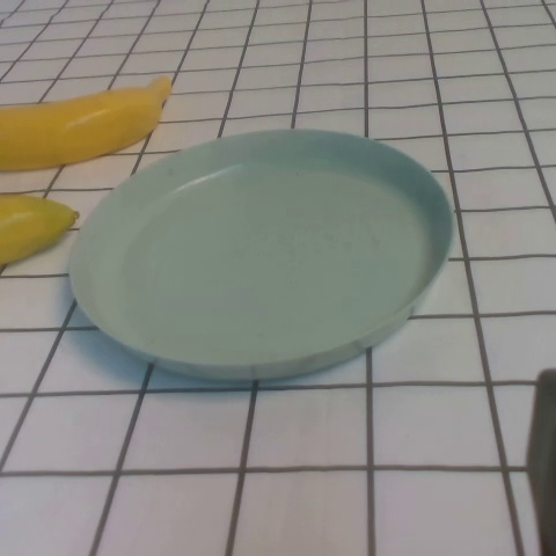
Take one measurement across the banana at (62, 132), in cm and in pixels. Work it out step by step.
Physical span ≈ 3.8 cm
Opposite edges: (58, 102), (68, 163)
Span in the image = √((68 - 58)² + (163 - 102)²) = 62 px
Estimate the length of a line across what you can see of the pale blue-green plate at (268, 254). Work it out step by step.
Physical span ≈ 18.6 cm
Opposite edges: (72, 255), (446, 255)
Span in the image = 446 - 72 = 374 px
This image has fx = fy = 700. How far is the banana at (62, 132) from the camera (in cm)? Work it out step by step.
Depth = focal length · physical span / span in the image = 700 · 3.8 / 62 = 42.9 cm
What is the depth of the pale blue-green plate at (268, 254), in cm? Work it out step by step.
Depth = focal length · physical span / span in the image = 700 · 18.6 / 374 = 34.8 cm
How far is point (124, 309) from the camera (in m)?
0.344
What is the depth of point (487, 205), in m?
0.389
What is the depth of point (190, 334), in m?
0.328
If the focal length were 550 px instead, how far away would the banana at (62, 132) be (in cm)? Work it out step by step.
Depth = focal length · physical span / span in the image = 550 · 3.8 / 62 = 33.7 cm
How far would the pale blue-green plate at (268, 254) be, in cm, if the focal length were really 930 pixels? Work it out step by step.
Depth = focal length · physical span / span in the image = 930 · 18.6 / 374 = 46.3 cm
